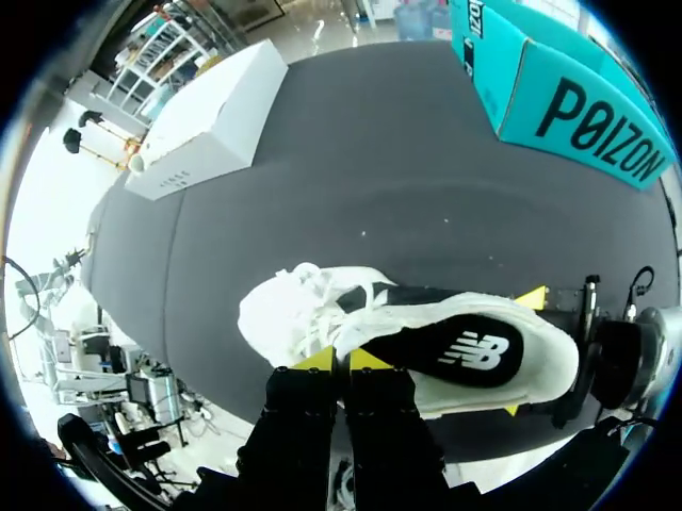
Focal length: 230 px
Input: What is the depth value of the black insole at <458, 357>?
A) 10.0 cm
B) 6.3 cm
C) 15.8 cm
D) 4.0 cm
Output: C
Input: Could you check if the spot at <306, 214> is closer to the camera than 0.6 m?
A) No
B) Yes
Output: B
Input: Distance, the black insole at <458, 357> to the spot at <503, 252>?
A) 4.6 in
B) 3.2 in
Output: A
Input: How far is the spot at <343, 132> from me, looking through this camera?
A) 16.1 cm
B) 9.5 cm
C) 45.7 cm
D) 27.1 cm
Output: D
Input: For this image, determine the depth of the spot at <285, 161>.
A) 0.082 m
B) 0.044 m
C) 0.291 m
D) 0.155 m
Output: C
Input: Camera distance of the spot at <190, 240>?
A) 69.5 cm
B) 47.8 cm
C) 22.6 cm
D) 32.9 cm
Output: D
